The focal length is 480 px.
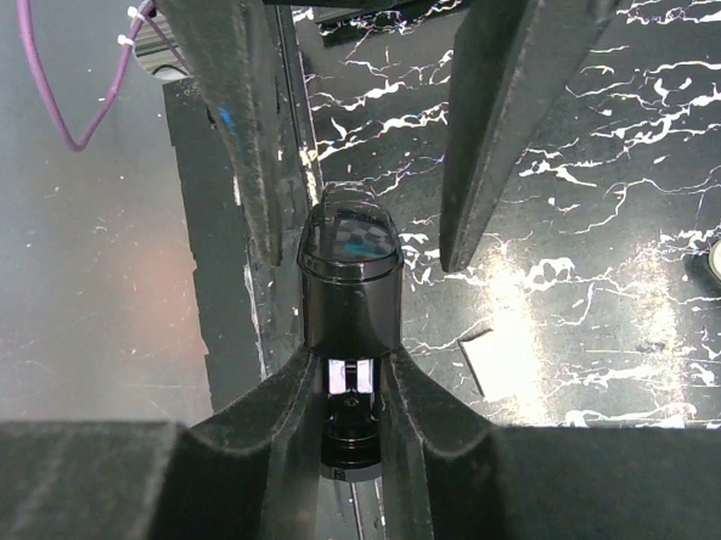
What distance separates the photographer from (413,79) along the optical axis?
1.443 ft

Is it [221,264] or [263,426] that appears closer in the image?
[263,426]

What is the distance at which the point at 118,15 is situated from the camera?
48.5 centimetres

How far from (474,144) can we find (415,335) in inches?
12.52

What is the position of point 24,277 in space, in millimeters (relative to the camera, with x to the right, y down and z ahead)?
(-343, 8, 479)

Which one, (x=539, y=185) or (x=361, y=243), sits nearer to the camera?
(x=361, y=243)

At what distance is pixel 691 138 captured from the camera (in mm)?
406

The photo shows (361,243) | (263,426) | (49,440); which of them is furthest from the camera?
(361,243)

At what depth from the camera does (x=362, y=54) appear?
0.448m

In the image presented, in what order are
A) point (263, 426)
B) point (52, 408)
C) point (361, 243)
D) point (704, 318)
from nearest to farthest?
point (263, 426) < point (361, 243) < point (704, 318) < point (52, 408)

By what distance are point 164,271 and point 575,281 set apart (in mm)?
377

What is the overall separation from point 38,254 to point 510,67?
52.3 cm

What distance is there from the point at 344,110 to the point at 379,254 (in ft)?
1.193

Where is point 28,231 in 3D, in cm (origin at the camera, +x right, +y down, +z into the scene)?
(-34.0, -3.9, 48.2)

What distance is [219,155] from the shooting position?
459mm

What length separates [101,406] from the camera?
45.8 cm

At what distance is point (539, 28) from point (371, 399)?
9.3 centimetres

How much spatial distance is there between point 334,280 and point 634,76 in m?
0.426

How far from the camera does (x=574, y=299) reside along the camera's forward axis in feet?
1.339

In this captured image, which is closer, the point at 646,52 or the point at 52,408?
the point at 646,52

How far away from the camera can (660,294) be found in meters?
0.400

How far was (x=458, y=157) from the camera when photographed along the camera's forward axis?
0.431 feet

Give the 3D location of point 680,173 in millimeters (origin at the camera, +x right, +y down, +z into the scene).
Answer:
(272, -82, 405)
